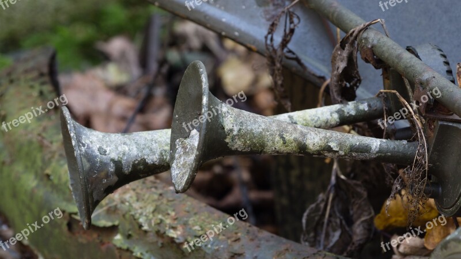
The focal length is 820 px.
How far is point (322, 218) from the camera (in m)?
0.601
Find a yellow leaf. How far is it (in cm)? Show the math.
Location: (402, 214)
Edges: (374, 218), (436, 209)
Apparent span = √((436 − 374)² + (218 − 209)²) = 63 px
Real span ≈ 4.3 cm
Depth = focal length × real span ÷ apparent span = 820 × 4.3 ÷ 63 = 56.0 cm
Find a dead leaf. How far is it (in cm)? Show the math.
Location: (339, 218)
Edges: (318, 248), (362, 186)
Apparent span = √((362 − 318)² + (248 − 186)²) = 76 px
Real span ≈ 5.6 cm
Depth = focal length × real span ÷ apparent span = 820 × 5.6 ÷ 76 = 60.4 cm
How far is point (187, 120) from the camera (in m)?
0.475
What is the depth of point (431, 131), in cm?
47.1
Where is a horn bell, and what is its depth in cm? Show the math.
Location: (254, 133)
Edges: (172, 125), (415, 152)
Apparent span = √((415 − 172)² + (152 − 125)²) = 244 px
Real span ≈ 14.0 cm
Depth = focal length × real span ÷ apparent span = 820 × 14.0 ÷ 244 = 47.0 cm
